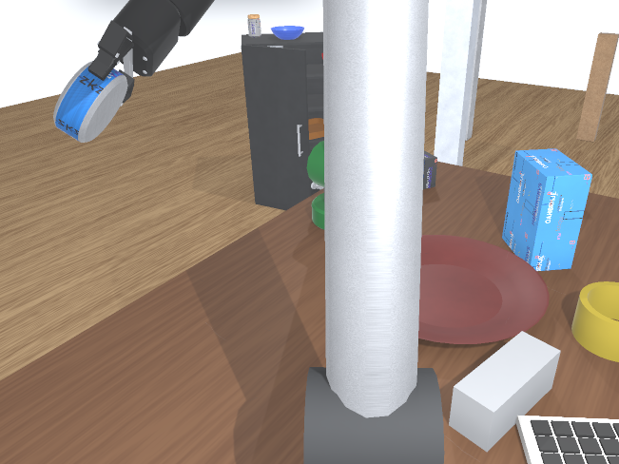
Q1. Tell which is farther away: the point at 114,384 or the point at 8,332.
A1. the point at 8,332

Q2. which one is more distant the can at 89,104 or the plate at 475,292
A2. the plate

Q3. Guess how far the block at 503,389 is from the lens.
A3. about 495 millimetres

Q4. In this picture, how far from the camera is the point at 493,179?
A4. about 1056 millimetres

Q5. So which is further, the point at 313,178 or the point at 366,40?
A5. the point at 313,178

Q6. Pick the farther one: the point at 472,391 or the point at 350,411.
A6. the point at 472,391

